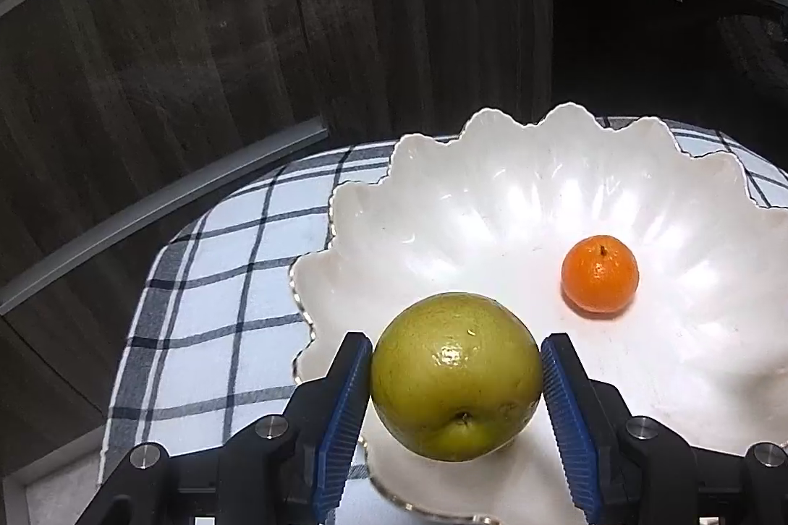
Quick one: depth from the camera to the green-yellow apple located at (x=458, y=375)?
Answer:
10.0 centimetres
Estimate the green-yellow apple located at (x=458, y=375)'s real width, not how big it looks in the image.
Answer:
4.5 centimetres
